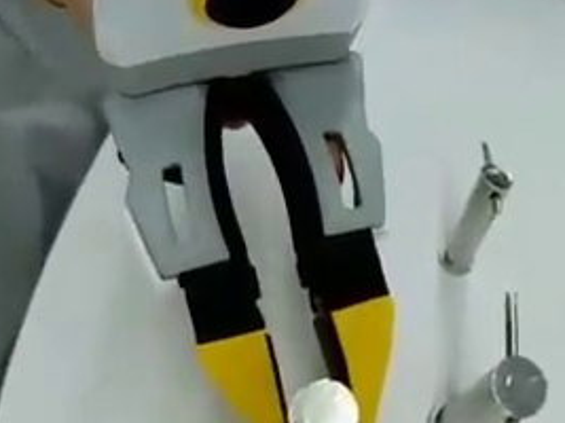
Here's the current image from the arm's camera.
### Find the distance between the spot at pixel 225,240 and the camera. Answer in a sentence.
From the lens, the spot at pixel 225,240 is about 0.128 m away.

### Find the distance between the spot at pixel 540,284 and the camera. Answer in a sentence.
From the lens, the spot at pixel 540,284 is about 0.198 m away.

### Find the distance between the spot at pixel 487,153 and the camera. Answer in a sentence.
From the lens, the spot at pixel 487,153 is about 0.174 m away.

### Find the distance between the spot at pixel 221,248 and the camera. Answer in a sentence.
From the lens, the spot at pixel 221,248 is about 0.127 m away.

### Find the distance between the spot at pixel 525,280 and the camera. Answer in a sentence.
From the lens, the spot at pixel 525,280 is about 0.200 m away.

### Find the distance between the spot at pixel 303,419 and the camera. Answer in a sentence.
From the lens, the spot at pixel 303,419 is about 0.107 m away.

